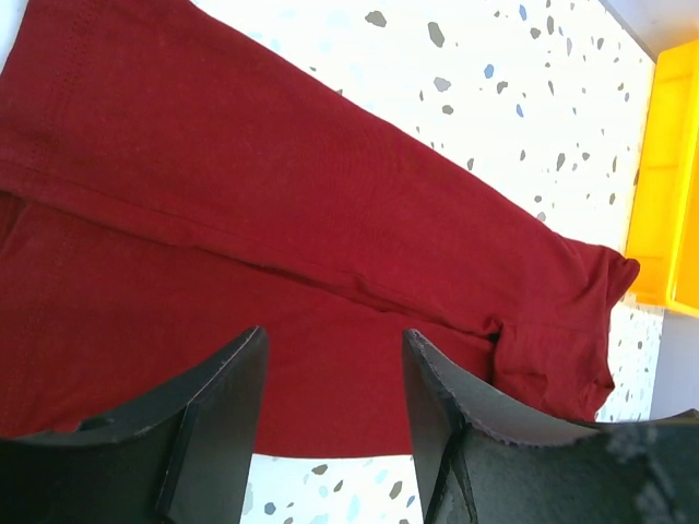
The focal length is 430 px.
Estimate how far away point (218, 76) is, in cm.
23.4
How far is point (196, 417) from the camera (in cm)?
7.9
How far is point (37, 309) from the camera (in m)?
0.193
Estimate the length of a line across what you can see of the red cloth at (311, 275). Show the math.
True size: about 24.5 cm
Edge pixels: (299, 455), (324, 87)
Size in the image = sqrt((324 - 299)^2 + (455 - 87)^2) = 369 px
